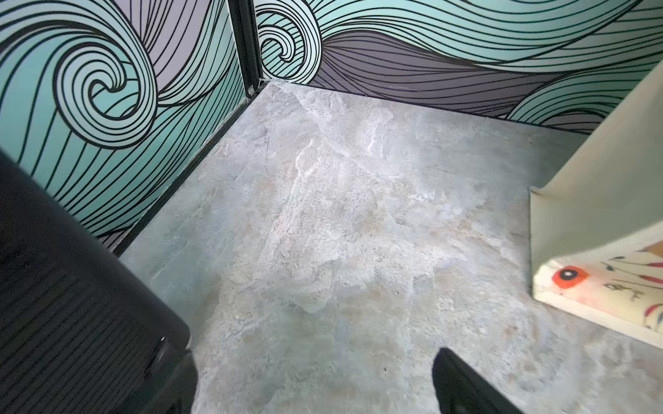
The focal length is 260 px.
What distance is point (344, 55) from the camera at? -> 43.6 centimetres.
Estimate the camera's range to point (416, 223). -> 27.7 centimetres.
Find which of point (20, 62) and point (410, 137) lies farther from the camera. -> Point (410, 137).
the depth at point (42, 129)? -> 19.3 centimetres.
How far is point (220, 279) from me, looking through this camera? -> 22.6 centimetres.
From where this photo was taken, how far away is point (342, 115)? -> 40.4 centimetres.
